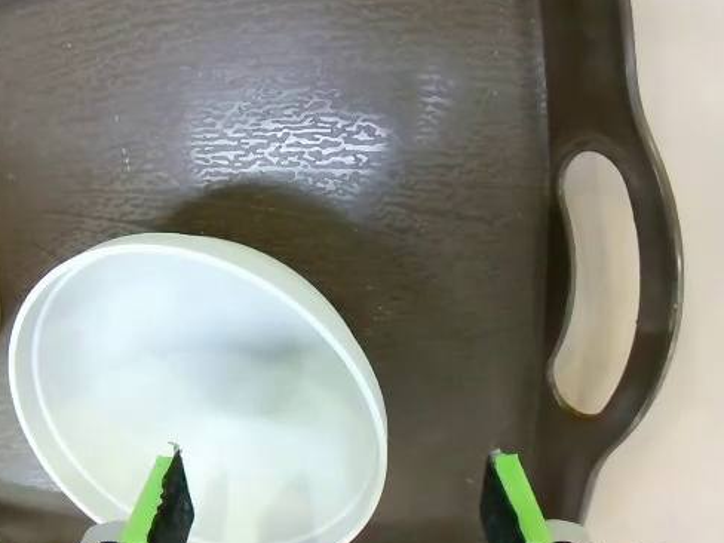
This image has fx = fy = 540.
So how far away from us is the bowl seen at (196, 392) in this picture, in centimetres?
roughly 17.6 centimetres
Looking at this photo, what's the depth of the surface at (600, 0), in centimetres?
roughly 12.0 centimetres
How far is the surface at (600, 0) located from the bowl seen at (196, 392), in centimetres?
roughly 17.4 centimetres
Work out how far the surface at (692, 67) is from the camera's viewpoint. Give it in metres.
roughly 0.138 metres
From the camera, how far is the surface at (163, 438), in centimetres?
roughly 17.7 centimetres
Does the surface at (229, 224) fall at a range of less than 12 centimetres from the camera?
no
